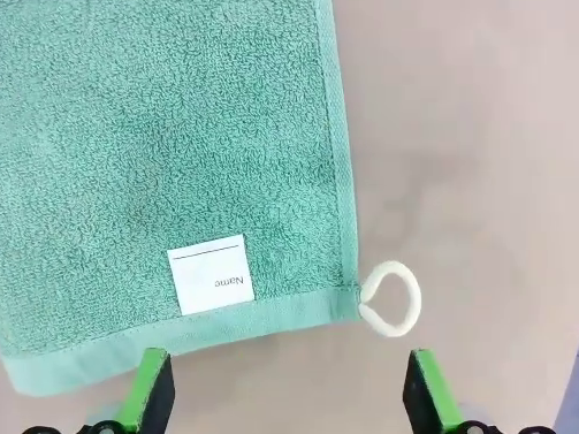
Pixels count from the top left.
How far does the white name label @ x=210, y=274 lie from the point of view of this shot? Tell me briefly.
Looks like 176 mm.
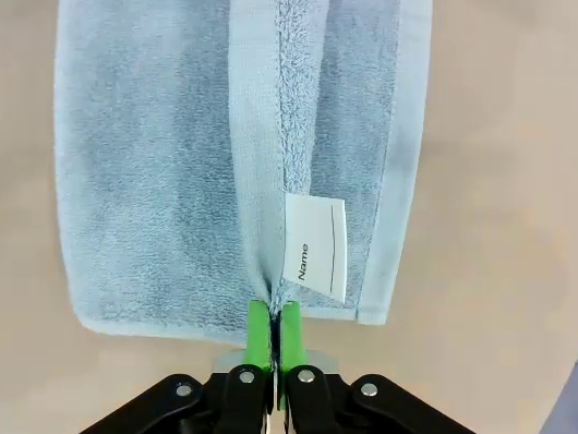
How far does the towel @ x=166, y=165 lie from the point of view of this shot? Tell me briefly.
Looks like 178 mm.
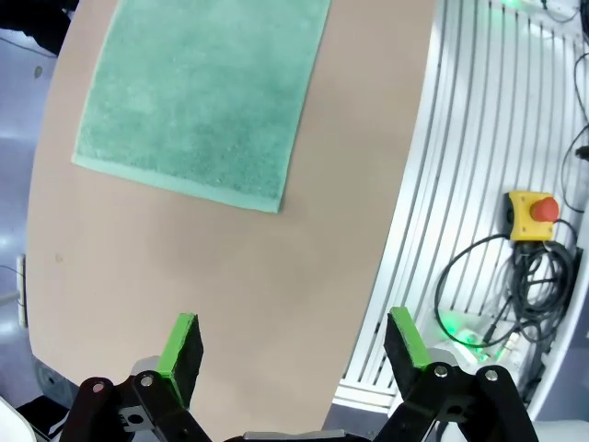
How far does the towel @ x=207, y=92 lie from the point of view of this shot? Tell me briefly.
Looks like 405 mm.
